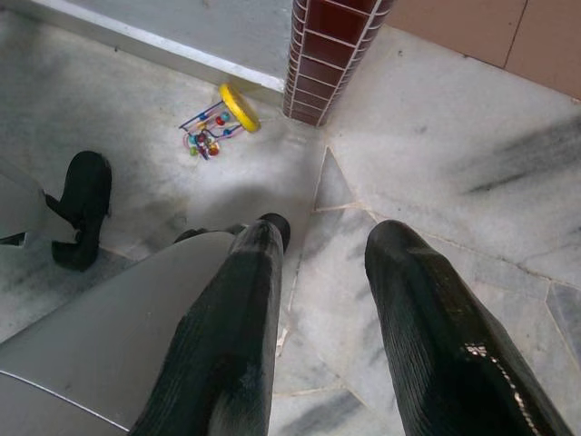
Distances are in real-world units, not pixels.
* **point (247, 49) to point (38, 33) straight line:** 16.5 in
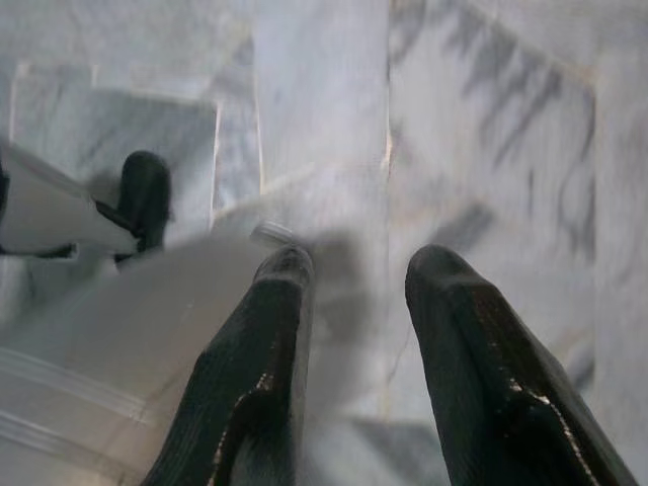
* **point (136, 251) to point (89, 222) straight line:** 5.3 in
